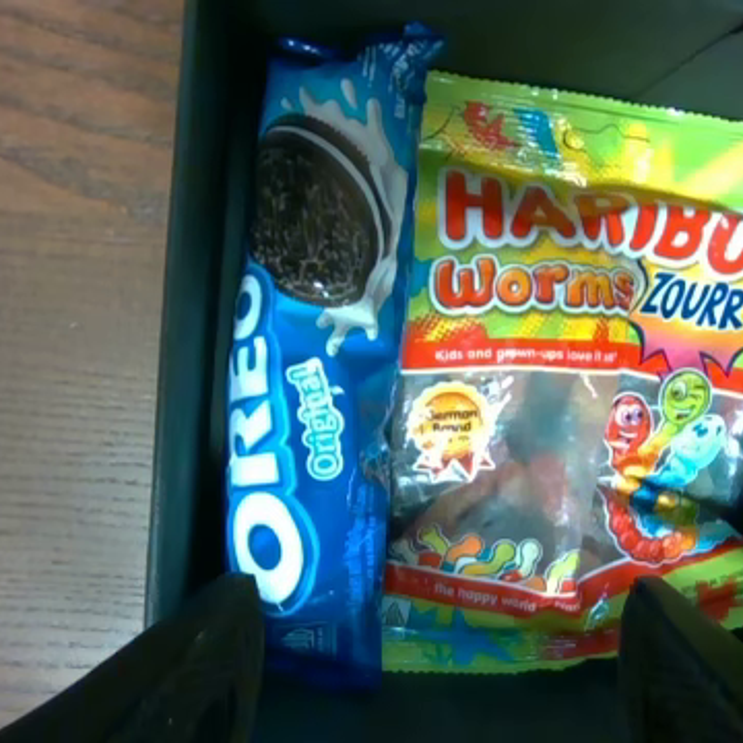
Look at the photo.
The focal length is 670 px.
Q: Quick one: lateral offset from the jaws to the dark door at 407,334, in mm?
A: I can't tell, because I don't see any dark door.
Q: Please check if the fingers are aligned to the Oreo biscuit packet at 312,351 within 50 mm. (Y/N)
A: Y
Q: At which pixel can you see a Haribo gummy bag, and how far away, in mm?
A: 597,351, 206 mm
